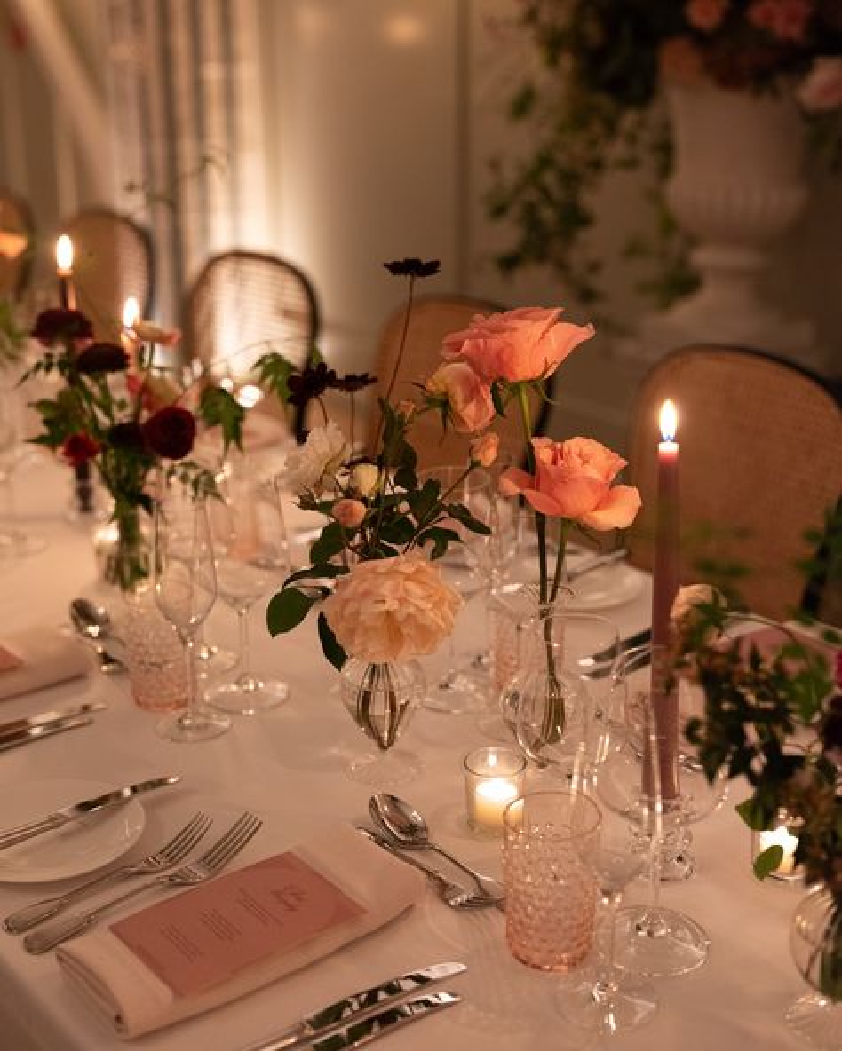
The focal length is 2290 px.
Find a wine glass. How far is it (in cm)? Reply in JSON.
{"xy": [658, 817], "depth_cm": 145.1}
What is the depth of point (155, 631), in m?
1.838
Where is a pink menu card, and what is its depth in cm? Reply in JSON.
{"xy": [235, 922], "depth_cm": 148.7}
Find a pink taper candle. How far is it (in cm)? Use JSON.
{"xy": [667, 600], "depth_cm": 154.2}
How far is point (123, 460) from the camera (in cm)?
196.0
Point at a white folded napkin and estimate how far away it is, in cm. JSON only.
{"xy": [164, 1005], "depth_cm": 141.3}
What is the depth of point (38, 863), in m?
1.591
